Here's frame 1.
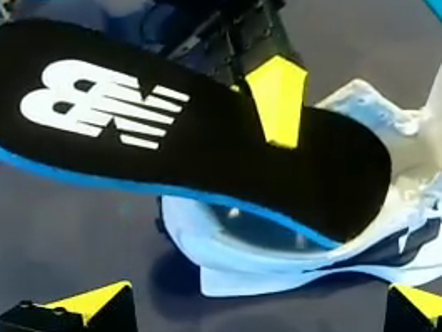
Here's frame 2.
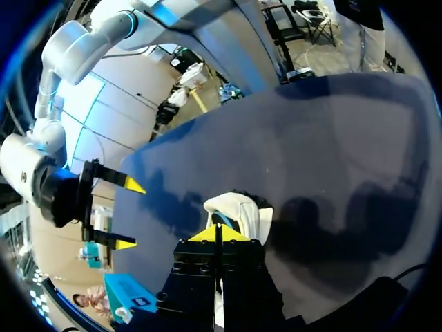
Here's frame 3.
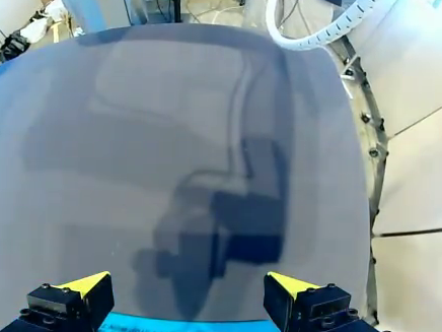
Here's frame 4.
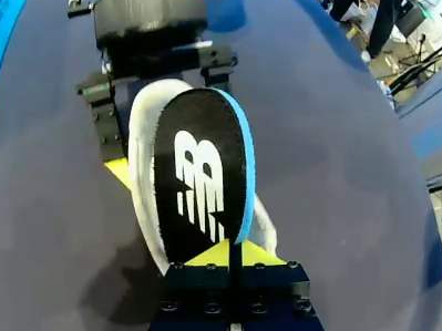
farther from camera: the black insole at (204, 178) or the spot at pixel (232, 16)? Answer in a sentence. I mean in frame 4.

The more distant is the spot at pixel (232, 16).

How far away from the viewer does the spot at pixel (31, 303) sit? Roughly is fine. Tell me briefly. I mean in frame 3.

Maybe 2 in.

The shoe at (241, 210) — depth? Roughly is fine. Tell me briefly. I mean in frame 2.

Looks like 7 in.

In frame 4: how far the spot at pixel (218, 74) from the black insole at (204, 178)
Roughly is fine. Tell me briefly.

Estimated: 4 in.

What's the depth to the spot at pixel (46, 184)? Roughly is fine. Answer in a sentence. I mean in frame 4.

That's 8 in.

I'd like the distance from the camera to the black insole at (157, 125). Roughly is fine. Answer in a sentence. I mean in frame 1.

It's 5 in away.

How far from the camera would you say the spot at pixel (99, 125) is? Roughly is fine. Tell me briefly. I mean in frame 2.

57 in or so.

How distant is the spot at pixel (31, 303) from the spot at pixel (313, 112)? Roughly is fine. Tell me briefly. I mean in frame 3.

approx 19 in

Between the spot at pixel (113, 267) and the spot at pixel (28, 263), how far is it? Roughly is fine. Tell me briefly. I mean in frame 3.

Looks like 7 in.

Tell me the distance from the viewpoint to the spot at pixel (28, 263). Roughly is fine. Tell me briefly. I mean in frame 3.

Around 10 in.

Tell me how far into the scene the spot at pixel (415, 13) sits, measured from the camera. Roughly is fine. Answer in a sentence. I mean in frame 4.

I'd say 50 in.

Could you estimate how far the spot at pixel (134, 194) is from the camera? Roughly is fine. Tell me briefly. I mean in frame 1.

Roughly 12 in from the viewpoint.

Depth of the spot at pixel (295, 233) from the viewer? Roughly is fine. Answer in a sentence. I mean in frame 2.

Its depth is about 8 in.

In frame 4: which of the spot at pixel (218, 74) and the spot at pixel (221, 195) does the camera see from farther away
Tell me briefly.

The spot at pixel (218, 74), I'd say.

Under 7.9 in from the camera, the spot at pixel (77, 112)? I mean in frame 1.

Yes.

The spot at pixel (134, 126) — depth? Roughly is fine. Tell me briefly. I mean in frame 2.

Around 76 in.

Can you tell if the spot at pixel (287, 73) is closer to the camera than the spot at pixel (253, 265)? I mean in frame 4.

No.

